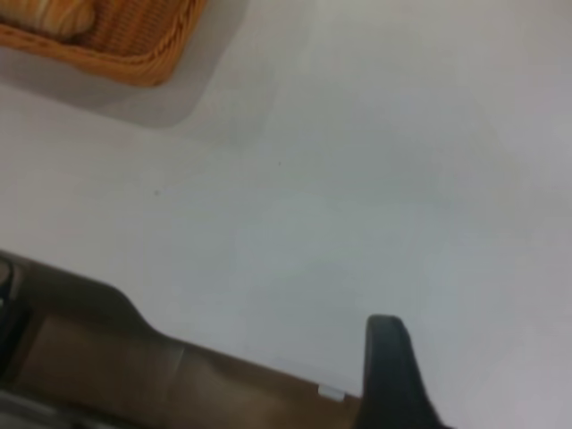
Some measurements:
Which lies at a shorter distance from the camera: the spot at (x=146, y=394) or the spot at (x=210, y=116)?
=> The spot at (x=210, y=116) is the nearer one.
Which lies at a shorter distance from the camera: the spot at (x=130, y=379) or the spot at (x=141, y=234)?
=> The spot at (x=141, y=234) is the nearer one.
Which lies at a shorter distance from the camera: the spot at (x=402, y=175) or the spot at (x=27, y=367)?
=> The spot at (x=402, y=175) is the nearer one.
